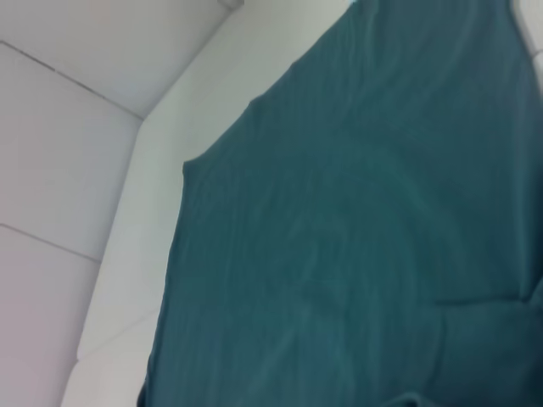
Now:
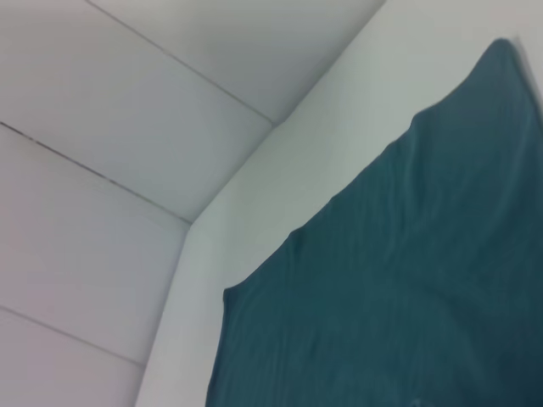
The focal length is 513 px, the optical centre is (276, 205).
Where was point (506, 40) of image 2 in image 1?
out of view
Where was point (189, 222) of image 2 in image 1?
[142, 118]
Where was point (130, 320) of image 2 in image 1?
[83, 216]
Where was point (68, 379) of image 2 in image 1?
[20, 273]
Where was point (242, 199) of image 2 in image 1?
[197, 92]
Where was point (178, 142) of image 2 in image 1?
[126, 28]
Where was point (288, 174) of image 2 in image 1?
[245, 64]
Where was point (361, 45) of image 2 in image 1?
out of view
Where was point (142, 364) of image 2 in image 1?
[98, 258]
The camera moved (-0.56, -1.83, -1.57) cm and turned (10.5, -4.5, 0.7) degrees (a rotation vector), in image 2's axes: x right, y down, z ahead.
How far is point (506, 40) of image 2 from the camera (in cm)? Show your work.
Same point in image 1: out of view, so can't triangulate
Estimated depth: about 49.7 cm
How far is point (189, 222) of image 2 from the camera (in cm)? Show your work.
Same point in image 1: (142, 118)
Lens distortion: small
With the camera's turn undone = (142, 118) rotated by (-10.5, 4.5, -0.7) degrees = (185, 215)
Parallax in y = 215 - 222 = -7 px, too small to triangulate
Estimated depth: about 130.8 cm
